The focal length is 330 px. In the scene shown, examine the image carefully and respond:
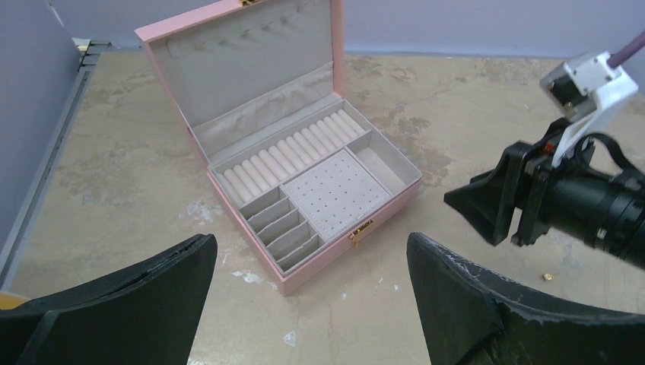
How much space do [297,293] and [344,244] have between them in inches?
3.56

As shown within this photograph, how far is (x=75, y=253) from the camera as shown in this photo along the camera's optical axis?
420 millimetres

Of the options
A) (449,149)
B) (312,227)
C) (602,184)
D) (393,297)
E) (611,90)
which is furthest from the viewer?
(449,149)

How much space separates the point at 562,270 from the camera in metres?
0.471

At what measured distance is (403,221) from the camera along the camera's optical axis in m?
0.480

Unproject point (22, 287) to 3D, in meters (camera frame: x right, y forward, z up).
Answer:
(-0.371, 0.394, -0.124)

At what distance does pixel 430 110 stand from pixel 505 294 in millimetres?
576

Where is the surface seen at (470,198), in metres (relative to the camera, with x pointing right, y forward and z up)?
(0.143, 0.325, -0.013)

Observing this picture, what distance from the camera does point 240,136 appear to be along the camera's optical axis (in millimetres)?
426

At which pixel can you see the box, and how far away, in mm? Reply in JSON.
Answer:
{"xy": [311, 242], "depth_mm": 379}

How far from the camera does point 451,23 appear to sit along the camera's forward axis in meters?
0.671

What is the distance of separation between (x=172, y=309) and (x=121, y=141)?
505 mm

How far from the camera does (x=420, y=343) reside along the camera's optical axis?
403mm

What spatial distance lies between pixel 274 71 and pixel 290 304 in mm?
293

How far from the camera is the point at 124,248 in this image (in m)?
0.429

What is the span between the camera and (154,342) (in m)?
0.095

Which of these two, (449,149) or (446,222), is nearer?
(446,222)

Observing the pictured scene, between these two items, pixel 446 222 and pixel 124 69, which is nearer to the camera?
pixel 446 222
